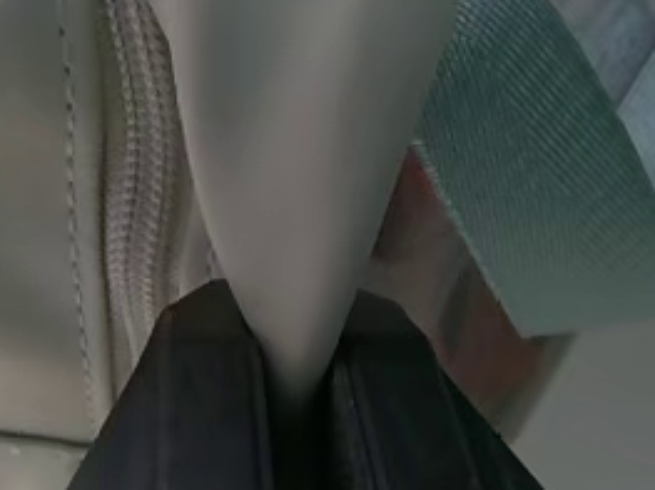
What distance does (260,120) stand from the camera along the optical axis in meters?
0.08

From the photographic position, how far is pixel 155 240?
10.1 centimetres

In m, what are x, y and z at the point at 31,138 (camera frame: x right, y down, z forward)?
(-0.031, -0.011, 0.099)

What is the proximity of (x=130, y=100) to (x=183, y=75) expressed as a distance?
0.039 ft

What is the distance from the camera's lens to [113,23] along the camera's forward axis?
9.2cm

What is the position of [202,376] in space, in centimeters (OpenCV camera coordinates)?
(-0.9, 1.0, 7.3)

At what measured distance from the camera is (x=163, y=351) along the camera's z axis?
7.6cm

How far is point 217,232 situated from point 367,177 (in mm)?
15

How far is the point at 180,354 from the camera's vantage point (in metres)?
0.08

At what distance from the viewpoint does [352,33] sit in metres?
0.08

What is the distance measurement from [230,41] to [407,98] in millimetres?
16

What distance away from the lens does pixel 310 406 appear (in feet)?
0.26

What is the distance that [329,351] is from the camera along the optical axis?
79 millimetres

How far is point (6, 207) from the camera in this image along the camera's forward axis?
0.10m

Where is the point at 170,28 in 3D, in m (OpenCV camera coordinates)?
(-0.014, -0.019, 0.086)
